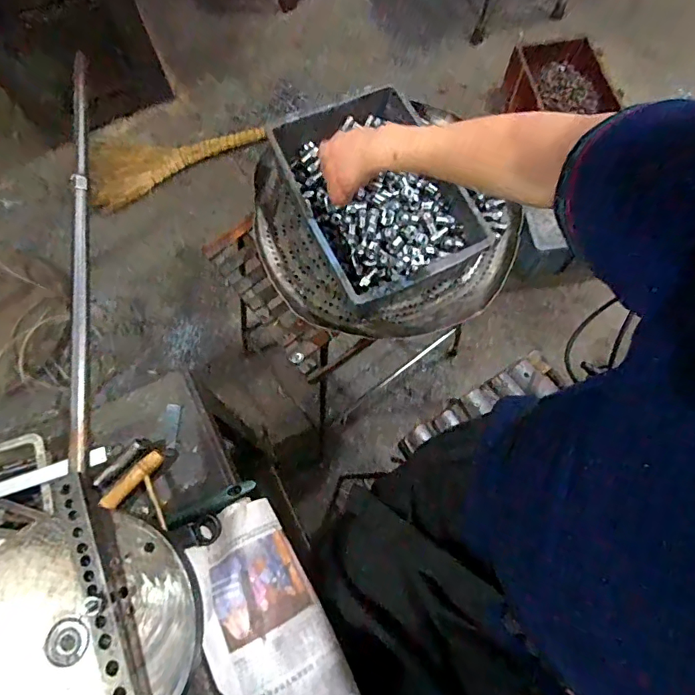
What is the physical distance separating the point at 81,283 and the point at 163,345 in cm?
93.0

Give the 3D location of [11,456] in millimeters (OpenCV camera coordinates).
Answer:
(-369, 119, 527)

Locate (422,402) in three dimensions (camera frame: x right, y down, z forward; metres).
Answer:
(0.203, 0.149, 1.300)

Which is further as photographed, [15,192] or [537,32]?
[537,32]

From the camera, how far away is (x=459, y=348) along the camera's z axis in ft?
4.349

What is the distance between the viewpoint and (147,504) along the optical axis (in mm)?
532

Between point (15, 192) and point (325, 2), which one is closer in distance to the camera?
point (15, 192)

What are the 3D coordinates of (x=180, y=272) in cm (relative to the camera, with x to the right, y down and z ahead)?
(-50.5, -22.5, 145.0)

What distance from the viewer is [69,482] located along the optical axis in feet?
1.294

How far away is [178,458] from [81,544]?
0.586 ft

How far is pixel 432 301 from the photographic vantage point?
2.189 ft

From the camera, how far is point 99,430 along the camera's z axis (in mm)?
559

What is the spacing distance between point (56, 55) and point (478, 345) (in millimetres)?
1433

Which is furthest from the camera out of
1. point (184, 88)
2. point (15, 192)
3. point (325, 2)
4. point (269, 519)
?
point (325, 2)

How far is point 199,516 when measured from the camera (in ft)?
1.728

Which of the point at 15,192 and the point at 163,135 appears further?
the point at 163,135

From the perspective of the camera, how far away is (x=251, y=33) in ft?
5.878

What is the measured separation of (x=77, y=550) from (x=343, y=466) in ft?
2.874

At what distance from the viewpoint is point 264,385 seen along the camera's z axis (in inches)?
51.69

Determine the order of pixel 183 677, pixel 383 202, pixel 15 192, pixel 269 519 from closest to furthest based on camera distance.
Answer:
1. pixel 183 677
2. pixel 269 519
3. pixel 383 202
4. pixel 15 192

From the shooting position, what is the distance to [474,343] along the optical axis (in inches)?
52.30

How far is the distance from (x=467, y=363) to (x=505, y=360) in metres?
0.108

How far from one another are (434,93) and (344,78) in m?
0.400
